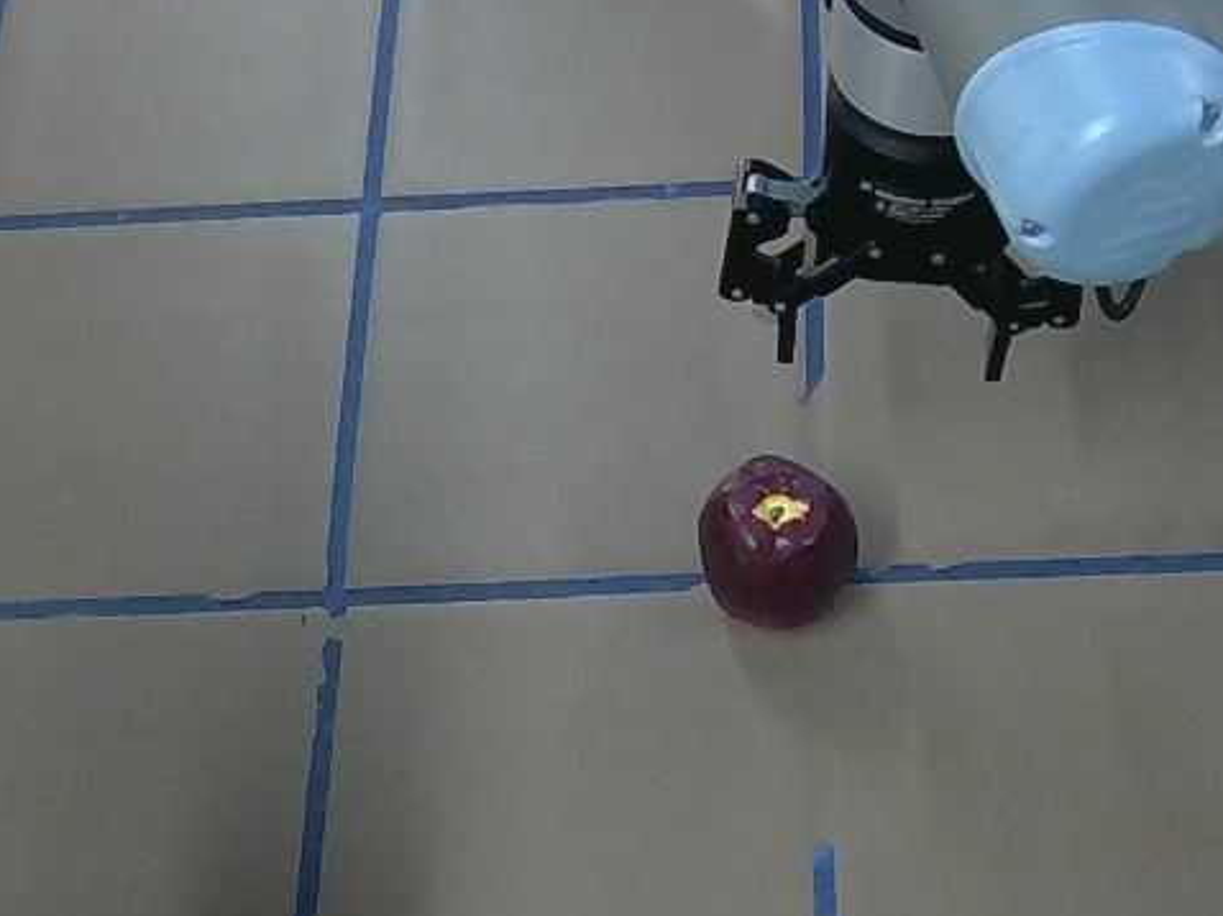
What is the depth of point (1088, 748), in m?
0.839
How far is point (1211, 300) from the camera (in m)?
0.940
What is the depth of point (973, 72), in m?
0.492
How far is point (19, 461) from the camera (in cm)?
94.1
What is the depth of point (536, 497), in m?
0.910
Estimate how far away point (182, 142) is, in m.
1.023
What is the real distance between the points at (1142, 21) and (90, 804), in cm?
62.9
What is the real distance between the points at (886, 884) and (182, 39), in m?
0.651
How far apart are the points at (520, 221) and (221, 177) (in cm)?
17.4
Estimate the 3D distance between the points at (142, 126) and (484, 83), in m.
0.199
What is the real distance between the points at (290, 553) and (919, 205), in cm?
41.1
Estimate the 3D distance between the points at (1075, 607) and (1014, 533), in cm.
5.1
